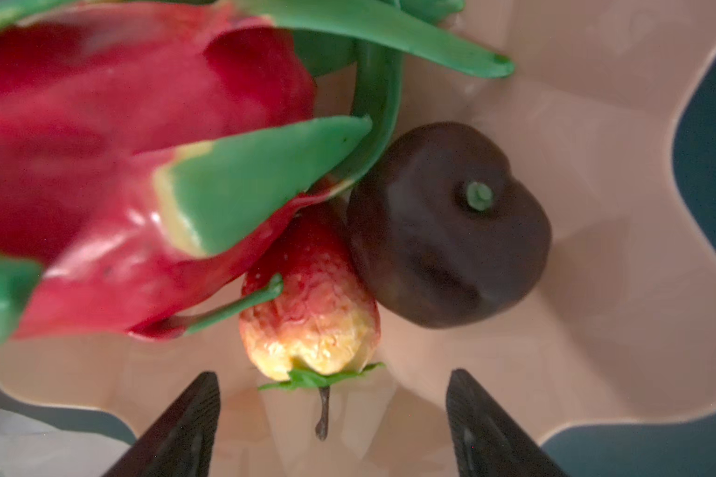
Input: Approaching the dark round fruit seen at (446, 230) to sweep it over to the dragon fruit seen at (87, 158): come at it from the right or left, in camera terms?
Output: Right.
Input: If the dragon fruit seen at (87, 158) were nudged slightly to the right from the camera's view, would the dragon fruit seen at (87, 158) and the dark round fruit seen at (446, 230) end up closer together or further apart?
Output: Closer together.
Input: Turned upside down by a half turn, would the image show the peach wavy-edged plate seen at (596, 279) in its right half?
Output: No.
